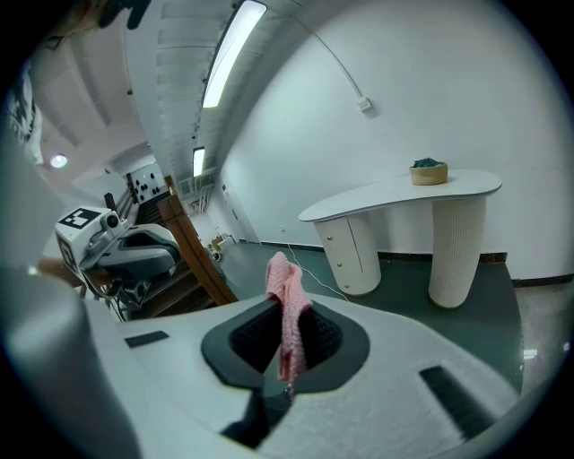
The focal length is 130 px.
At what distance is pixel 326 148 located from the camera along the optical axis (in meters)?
1.124

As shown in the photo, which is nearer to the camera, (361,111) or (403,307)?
(403,307)

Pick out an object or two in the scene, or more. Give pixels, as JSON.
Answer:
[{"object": "strip light", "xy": [229, 49]}]

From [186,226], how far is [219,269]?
169.2 cm

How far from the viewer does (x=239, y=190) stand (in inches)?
114.18

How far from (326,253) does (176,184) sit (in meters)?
3.886

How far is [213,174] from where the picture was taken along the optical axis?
3788mm

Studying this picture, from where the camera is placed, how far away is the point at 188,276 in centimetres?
144.2

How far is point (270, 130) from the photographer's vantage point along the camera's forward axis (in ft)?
4.831

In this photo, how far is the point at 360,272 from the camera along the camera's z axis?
0.878m

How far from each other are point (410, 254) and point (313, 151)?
1343 mm

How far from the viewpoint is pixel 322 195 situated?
143.0cm

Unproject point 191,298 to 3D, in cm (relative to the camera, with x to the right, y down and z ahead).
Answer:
(-112.4, 86.7, 125.0)

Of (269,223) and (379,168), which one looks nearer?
(379,168)

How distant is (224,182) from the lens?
3409mm

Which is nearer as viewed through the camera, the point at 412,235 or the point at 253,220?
the point at 412,235

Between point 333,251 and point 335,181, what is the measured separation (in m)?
0.705

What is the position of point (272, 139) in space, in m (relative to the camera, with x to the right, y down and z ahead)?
(-0.202, -1.078, 1.531)
